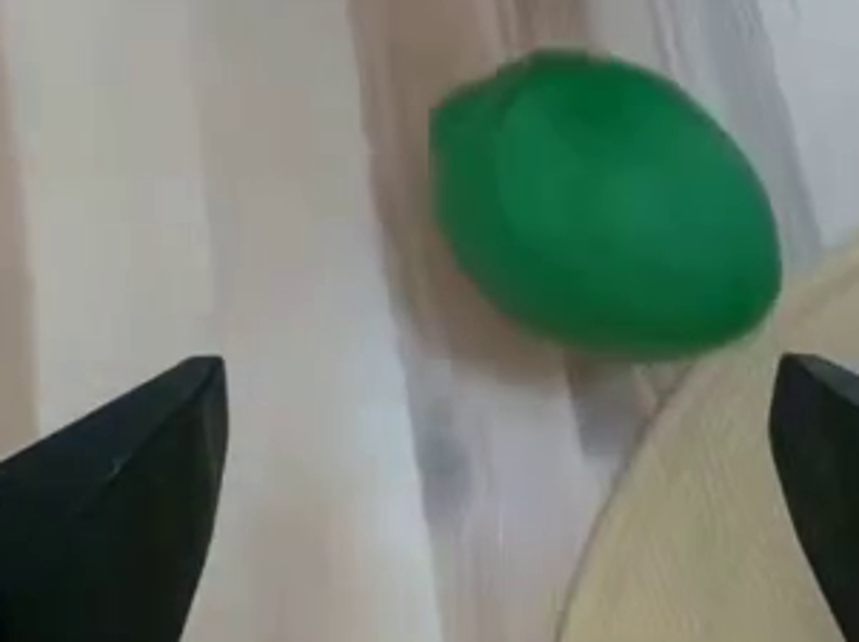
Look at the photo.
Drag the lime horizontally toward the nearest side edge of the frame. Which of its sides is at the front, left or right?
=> right
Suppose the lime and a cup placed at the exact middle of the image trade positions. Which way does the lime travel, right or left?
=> left
